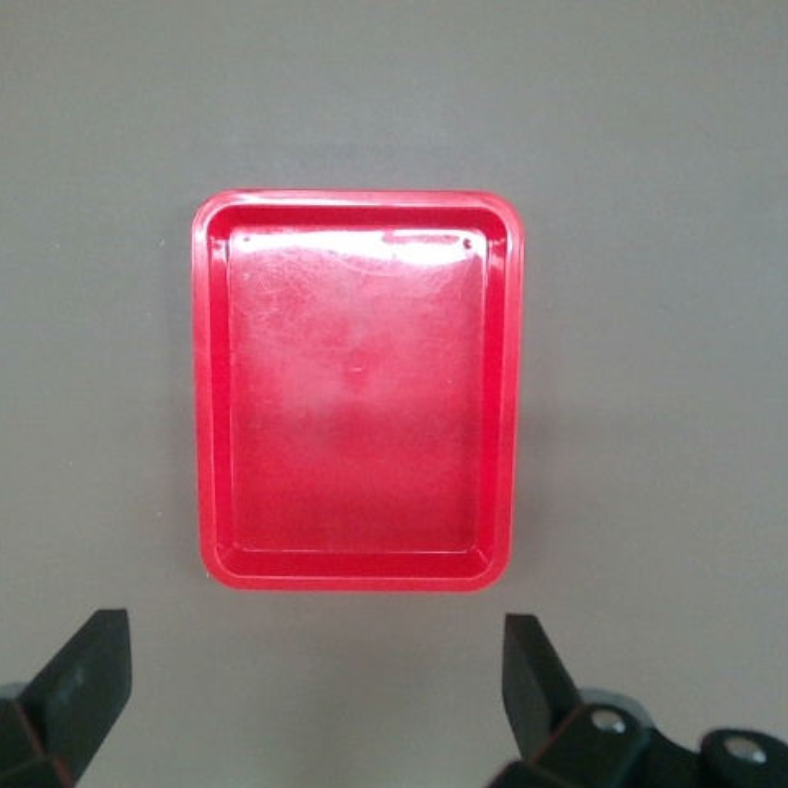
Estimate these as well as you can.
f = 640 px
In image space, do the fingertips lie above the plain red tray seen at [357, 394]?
No.
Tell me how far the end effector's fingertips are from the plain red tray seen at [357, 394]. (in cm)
About 39.1cm.
